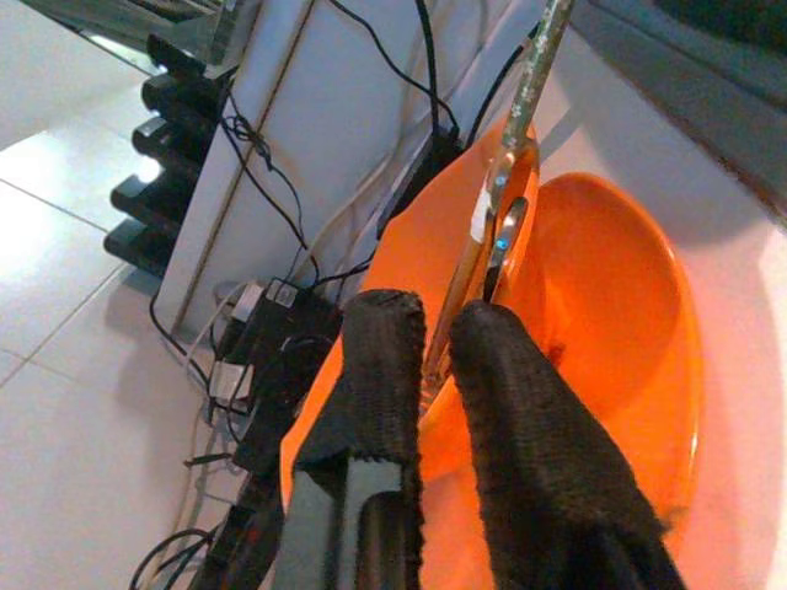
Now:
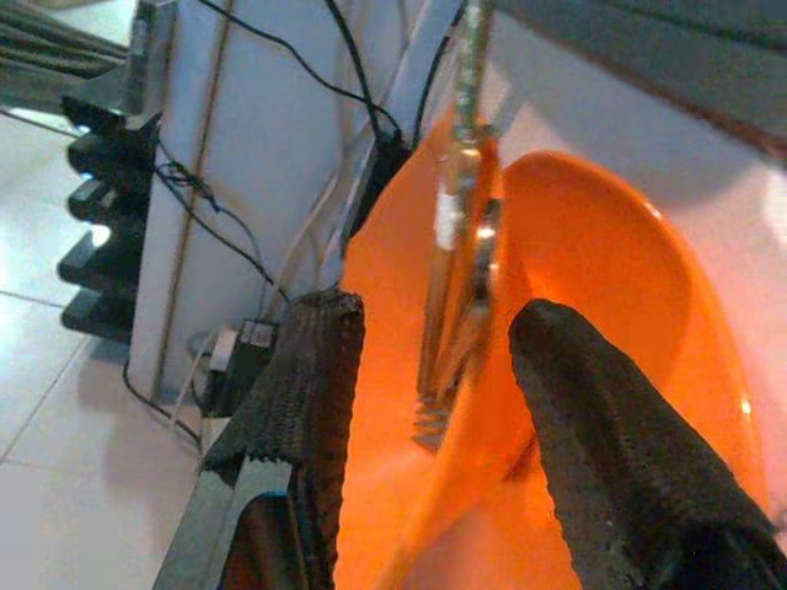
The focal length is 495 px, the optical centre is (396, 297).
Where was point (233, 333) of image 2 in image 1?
[259, 288]
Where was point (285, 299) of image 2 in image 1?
[315, 266]
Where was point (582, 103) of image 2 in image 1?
[630, 137]
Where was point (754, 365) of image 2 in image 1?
[719, 393]
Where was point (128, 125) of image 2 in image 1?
[205, 74]
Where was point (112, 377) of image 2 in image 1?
[139, 306]
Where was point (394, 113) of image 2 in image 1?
[455, 111]
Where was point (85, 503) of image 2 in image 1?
[94, 415]
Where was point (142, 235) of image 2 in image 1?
[195, 178]
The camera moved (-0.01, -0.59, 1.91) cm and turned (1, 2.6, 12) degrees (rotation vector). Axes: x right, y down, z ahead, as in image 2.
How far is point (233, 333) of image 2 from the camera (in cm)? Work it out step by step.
Same point in image 1: (259, 288)
Lens distortion: small
With the camera's turn undone = (259, 288) rotated by (-1, -2.6, -12) degrees = (237, 328)
Parallax in y = 328 - 333 = -5 px, too small to triangulate
Depth: about 59.8 cm
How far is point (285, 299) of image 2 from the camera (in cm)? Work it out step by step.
Same point in image 1: (315, 266)
Lens distortion: small
With the camera's turn undone = (315, 266) rotated by (-1, -2.6, -12) degrees = (288, 294)
Parallax in y = 294 - 299 = -5 px, too small to triangulate
Depth: about 62.1 cm
